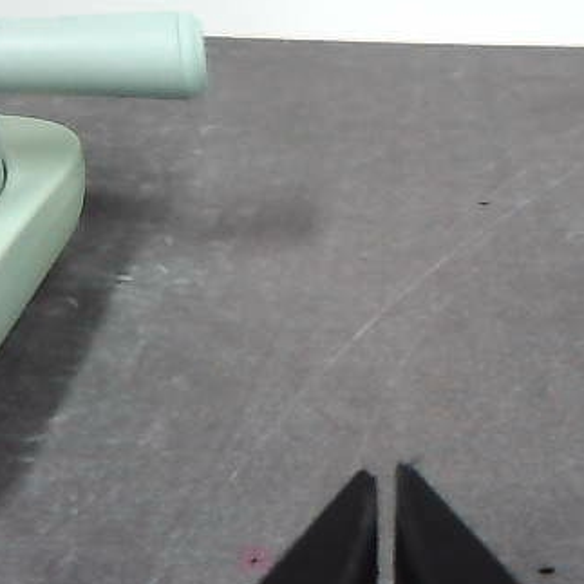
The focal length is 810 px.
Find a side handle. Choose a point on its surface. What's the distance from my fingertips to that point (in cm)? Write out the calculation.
Where the fingertips would meet: pixel (388, 496), depth ≈ 12.3 cm
Side handle: pixel (87, 53), depth ≈ 29.7 cm
Forward = object depth − fingertip depth = 29.7 − 12.3 = 17.4 cm
Right of the fingertips ≈ -10.8 cm
Down from the fingertips ≈ -12.0 cm
Straight-line distance = √(forward² + right² + down²) = √(17.4² + (-10.8)² + (-12.0)²) = 23.7 cm
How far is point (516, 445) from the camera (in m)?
0.30
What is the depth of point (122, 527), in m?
0.26
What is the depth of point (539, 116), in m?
0.57
